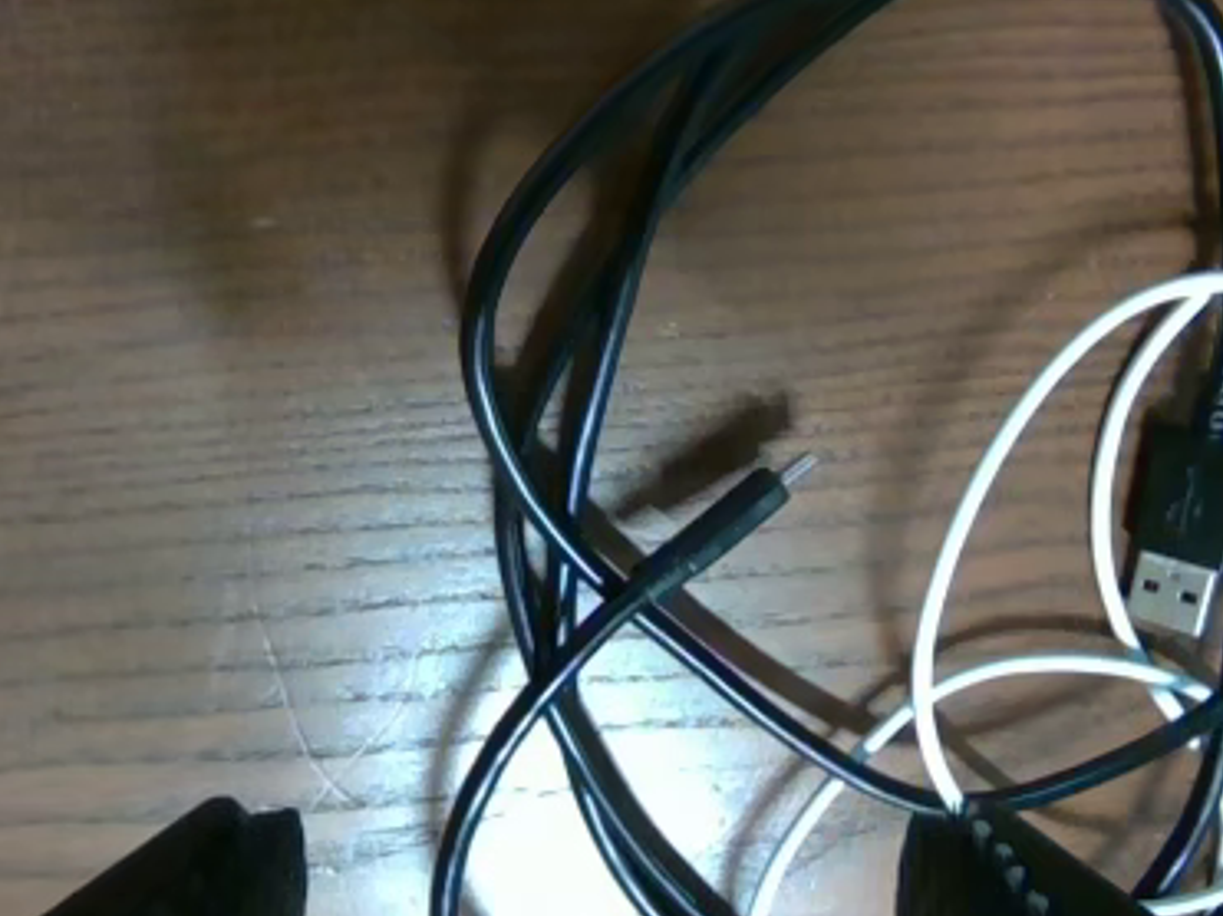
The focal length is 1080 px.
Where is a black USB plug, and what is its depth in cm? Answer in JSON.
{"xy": [1198, 466], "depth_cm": 17.4}
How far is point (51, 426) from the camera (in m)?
0.149
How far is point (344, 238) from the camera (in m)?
0.148
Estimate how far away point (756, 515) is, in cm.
15.8
